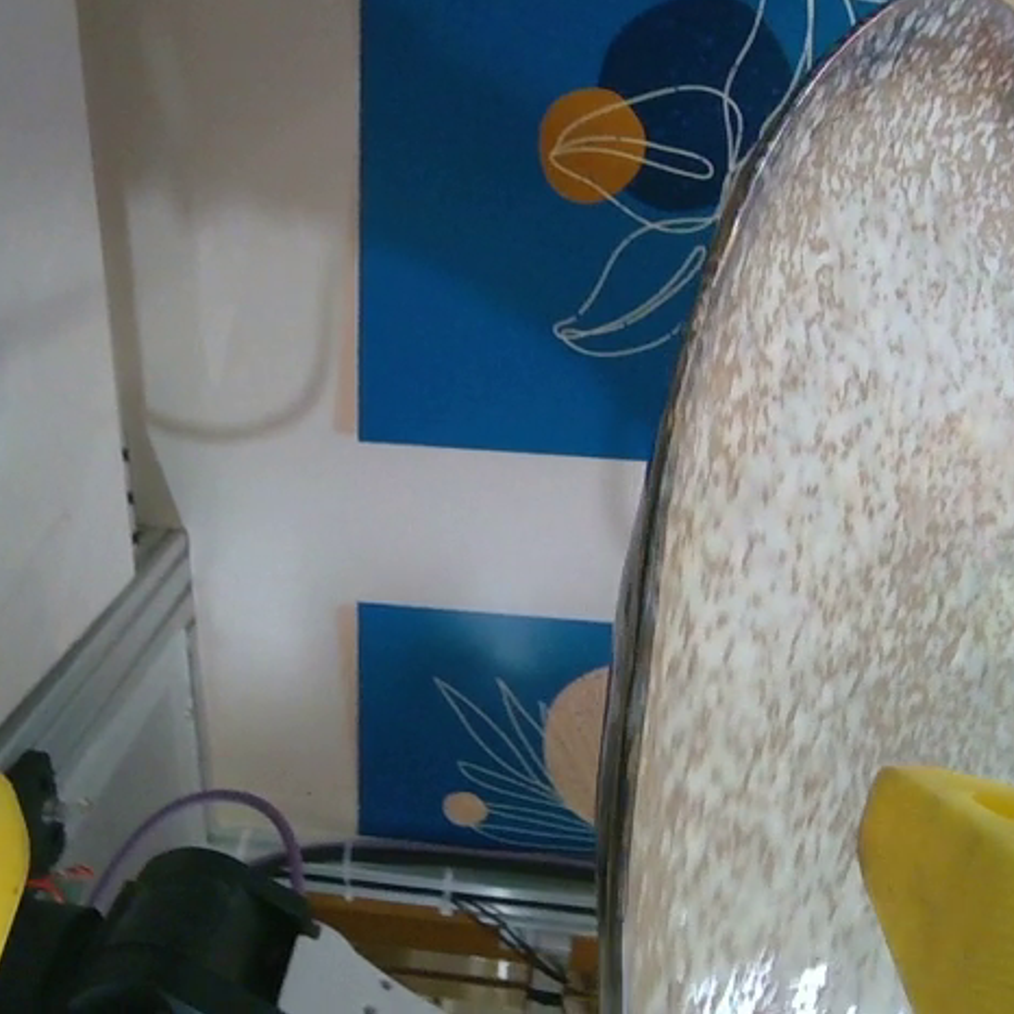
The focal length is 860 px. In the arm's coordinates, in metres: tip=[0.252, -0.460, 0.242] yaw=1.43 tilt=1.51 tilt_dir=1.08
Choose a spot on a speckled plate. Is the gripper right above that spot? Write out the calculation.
Speckled plate: at (914, 386)
Where the gripper would land: left of the image
Gap right in the image: about 0.107 m
Gap up in the image: about -0.023 m
Image right, in the arm's axes = (cos(yaw), sin(yaw)) = (cos(1.43), sin(1.43)) = (0.140, 0.990)
Image up, in the arm's axes = (-sin(yaw), cos(yaw)) = (-0.990, 0.140)
Move = gap right * image right + gap up * image up = 0.107 * (0.140, 0.990) + (-0.023) * (-0.990, 0.140) = (0.038, 0.103) m
Goal = tip + move = (0.252, -0.460) + (0.038, 0.103) = (0.290, -0.357) m
Length of the move = sqrt(0.038^2 + 0.103^2) = 0.110 m
Lined up (within 0.02 m)? 0.110 >= 0.02, so no
